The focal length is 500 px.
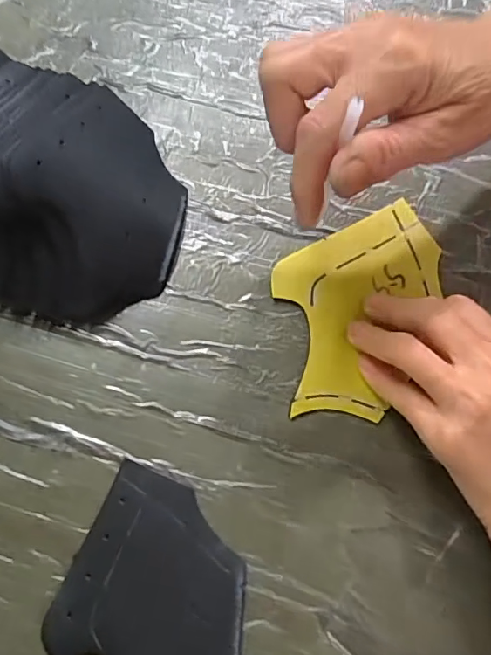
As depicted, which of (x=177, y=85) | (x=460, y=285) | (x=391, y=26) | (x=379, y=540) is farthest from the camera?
(x=177, y=85)

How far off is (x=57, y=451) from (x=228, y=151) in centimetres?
22.2

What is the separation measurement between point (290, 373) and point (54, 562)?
168 millimetres

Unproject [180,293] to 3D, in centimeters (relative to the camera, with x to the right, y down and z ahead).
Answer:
(-4.2, -2.2, 31.4)

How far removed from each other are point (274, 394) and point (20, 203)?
0.594 ft

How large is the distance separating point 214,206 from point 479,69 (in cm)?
17.3

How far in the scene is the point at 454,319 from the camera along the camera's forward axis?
259mm

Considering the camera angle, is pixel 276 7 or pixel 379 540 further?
pixel 276 7

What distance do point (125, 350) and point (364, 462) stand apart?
155 mm

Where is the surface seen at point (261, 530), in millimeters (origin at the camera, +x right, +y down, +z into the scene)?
(8, 110, 277)

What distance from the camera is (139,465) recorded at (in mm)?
285

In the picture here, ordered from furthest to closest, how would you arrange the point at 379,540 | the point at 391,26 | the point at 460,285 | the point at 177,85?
the point at 177,85 > the point at 460,285 > the point at 379,540 > the point at 391,26

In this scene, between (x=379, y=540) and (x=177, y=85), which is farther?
(x=177, y=85)

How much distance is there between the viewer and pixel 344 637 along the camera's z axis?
10.38 inches

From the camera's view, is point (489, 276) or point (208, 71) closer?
point (489, 276)

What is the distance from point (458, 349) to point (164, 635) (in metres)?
0.210

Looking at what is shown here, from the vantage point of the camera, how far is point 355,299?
30.9cm

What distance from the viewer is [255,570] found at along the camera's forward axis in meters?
0.272

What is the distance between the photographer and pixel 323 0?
370 mm

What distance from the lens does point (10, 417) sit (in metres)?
0.293

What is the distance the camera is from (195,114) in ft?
1.130

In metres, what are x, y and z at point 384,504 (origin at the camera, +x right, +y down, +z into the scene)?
(0.076, 0.097, 0.282)

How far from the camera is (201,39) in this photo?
0.363m
